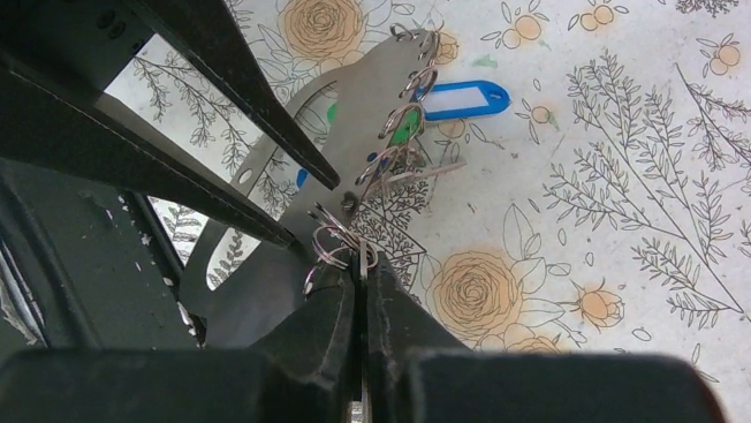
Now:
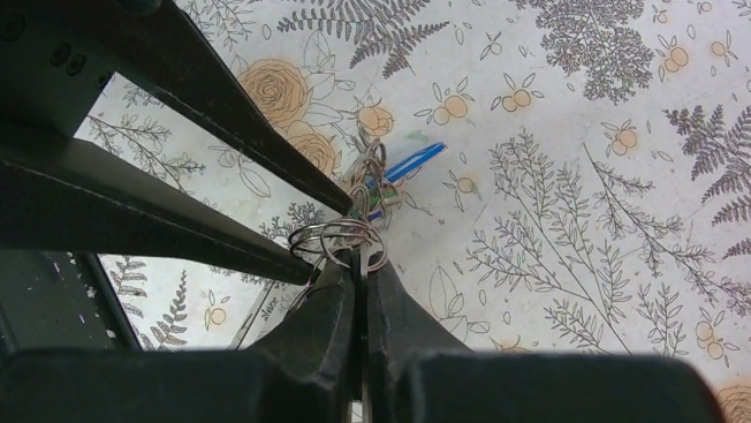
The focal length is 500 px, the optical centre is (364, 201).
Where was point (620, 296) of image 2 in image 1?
[719, 234]
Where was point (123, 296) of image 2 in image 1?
[178, 243]
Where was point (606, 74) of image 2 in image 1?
out of view
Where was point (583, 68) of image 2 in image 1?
out of view
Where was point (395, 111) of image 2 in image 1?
[460, 35]
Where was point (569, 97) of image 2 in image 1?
[659, 11]
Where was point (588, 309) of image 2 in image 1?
[682, 248]
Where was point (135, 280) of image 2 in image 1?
[189, 226]
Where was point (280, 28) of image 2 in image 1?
out of view
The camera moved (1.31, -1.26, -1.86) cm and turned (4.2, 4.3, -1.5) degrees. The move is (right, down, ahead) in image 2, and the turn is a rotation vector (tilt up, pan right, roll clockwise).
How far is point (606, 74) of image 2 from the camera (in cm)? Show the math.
Same point in image 1: out of view, so can't triangulate
Estimated depth ≈ 27.4 cm
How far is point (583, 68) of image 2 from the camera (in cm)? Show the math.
Same point in image 1: out of view, so can't triangulate
Estimated depth ≈ 27.4 cm
